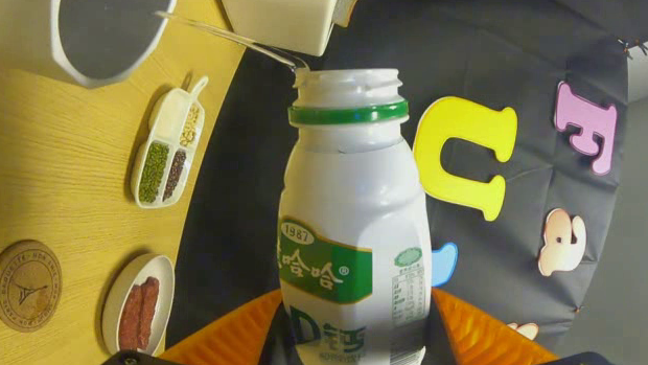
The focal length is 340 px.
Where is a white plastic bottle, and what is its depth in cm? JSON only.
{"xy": [352, 226], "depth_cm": 9.9}
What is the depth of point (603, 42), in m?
1.286
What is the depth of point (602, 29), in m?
1.276
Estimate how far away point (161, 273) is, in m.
0.467
